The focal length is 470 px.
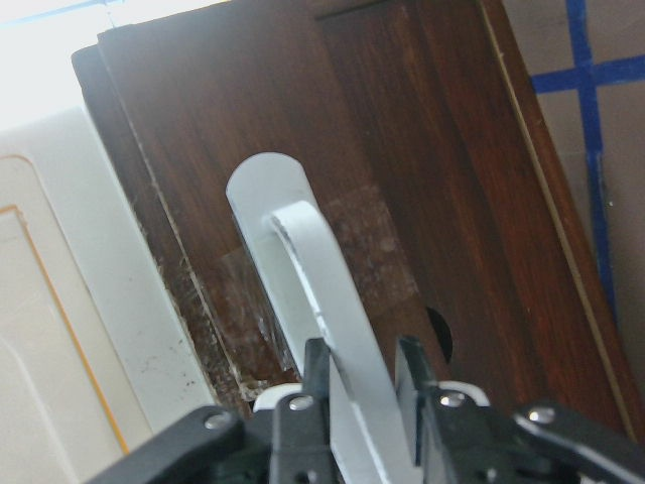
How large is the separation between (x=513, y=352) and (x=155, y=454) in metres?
0.197

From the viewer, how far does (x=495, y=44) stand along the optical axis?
0.790ft

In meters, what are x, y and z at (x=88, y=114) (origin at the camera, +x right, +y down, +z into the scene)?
(-0.099, -0.051, 0.192)

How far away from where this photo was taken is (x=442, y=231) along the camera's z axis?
231 mm

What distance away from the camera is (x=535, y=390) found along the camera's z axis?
24.4 centimetres

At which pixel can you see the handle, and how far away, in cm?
(323, 272), 16.6 cm

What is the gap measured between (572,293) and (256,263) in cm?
17.2

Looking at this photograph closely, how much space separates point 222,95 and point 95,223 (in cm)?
7.4

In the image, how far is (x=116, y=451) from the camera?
19.3 centimetres

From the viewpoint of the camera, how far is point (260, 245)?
0.598 feet

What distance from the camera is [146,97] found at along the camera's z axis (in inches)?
7.42

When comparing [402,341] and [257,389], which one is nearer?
[402,341]

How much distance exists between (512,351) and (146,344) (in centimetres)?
17.5

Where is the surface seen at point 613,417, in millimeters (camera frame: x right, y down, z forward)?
(155, 98, 257)

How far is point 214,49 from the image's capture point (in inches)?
7.70

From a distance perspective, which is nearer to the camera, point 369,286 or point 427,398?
point 427,398

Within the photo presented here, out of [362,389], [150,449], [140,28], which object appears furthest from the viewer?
[140,28]

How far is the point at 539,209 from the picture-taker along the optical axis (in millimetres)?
247
